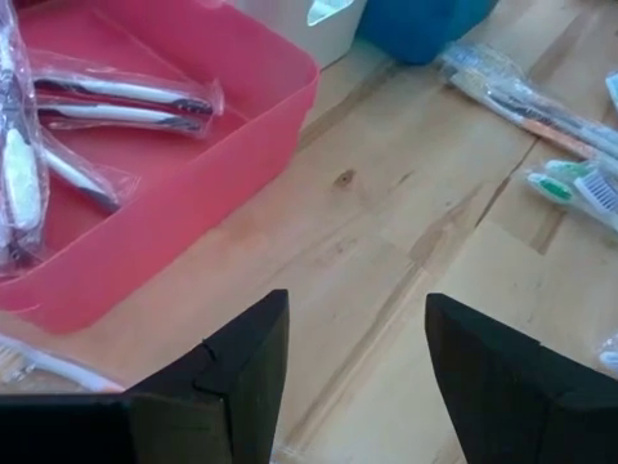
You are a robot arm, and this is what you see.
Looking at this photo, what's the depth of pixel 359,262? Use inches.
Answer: 9.3
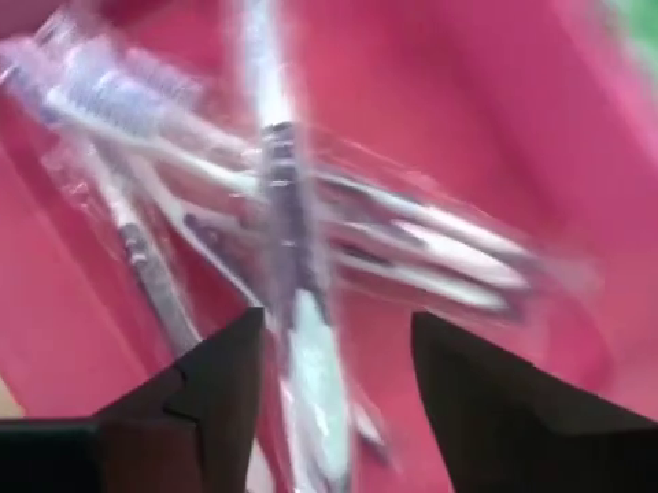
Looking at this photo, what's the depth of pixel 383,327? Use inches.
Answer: 7.0
